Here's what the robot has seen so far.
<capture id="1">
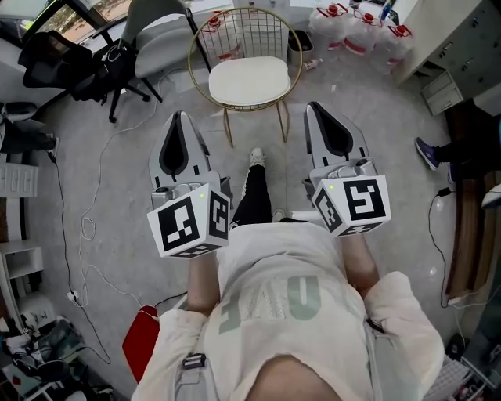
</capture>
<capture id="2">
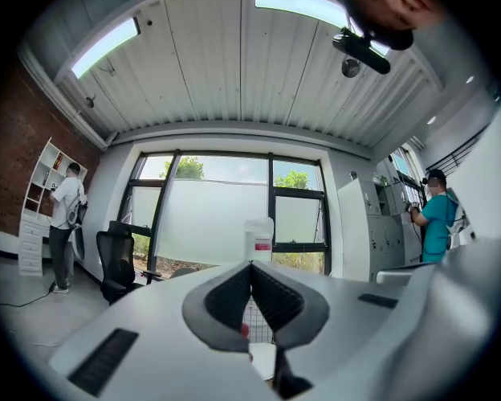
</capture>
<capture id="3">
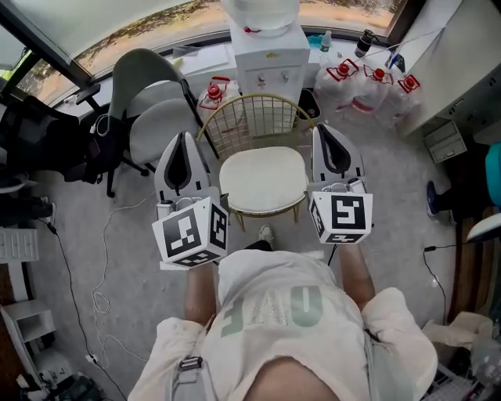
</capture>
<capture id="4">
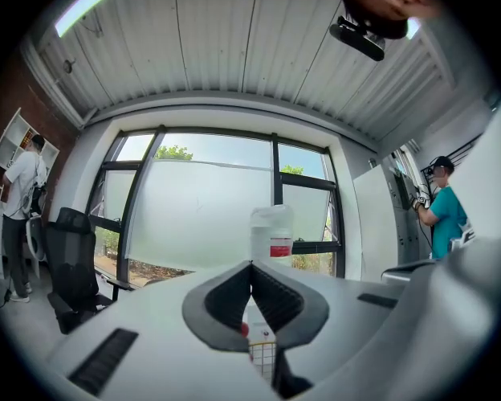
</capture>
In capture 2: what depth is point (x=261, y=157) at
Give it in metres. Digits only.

1.98

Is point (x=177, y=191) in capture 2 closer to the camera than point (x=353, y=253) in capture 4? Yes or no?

no

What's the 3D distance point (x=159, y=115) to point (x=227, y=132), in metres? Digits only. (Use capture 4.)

1.01

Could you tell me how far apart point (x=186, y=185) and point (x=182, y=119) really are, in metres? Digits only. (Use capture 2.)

1.12

